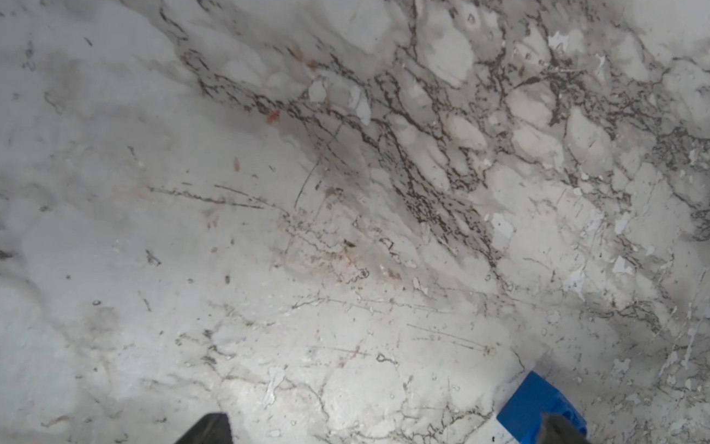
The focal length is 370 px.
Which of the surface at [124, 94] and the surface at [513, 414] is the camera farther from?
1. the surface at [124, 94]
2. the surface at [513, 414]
2.
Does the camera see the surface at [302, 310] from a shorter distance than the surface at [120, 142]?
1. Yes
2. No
2.
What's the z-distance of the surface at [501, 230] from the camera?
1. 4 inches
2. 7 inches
2.
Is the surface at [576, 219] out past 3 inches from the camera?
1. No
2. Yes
2.
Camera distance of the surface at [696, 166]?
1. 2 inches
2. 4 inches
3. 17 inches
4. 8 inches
4.
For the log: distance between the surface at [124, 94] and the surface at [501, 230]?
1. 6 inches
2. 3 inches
1.
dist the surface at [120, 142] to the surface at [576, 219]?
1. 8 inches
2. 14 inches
1.
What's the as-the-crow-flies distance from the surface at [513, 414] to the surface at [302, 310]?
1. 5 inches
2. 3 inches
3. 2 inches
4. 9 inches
1.
